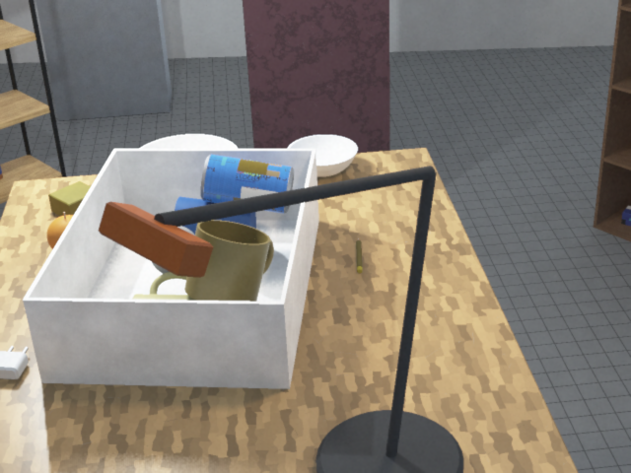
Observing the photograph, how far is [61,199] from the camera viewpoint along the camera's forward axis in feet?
5.065

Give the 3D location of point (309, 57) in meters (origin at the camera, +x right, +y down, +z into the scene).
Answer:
(-0.017, -0.484, 2.715)

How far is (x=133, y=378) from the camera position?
1.189 metres

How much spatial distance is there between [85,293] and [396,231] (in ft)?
1.501

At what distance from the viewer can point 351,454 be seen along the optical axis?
1.049 meters

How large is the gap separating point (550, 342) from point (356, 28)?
3.178ft

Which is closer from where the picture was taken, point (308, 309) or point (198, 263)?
point (198, 263)

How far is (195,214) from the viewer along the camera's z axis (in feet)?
2.354

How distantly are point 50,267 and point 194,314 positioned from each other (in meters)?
0.210

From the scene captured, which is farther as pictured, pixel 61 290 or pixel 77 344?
pixel 61 290

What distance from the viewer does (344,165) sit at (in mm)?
1617

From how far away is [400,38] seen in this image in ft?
13.908

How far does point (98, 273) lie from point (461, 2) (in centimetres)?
307.1

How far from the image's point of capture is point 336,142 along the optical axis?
1.691 meters

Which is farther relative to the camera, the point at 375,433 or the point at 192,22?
the point at 192,22

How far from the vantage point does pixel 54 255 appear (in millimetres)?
1232

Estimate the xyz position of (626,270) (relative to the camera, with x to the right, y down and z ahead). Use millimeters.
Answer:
(845, 92, 2726)
